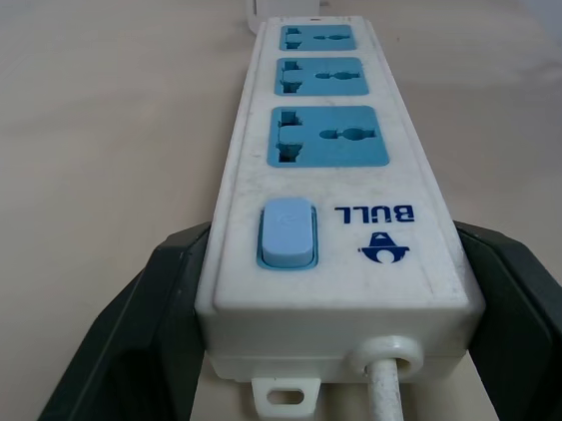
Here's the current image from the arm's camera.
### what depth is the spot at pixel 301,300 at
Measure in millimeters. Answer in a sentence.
In camera coordinates, the spot at pixel 301,300 has a depth of 75 millimeters.

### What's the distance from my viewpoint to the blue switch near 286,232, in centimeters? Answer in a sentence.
Looking through the camera, the blue switch near 286,232 is about 8.3 centimeters away.

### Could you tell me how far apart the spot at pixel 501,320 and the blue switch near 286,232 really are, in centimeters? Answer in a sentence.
The blue switch near 286,232 lies at a distance from the spot at pixel 501,320 of about 4.3 centimeters.

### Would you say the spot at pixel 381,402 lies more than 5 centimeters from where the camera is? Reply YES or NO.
YES

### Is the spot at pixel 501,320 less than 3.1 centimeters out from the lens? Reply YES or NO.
NO

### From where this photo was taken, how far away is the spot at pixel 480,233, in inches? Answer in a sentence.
Along the camera's viewing axis, the spot at pixel 480,233 is 3.3 inches out.

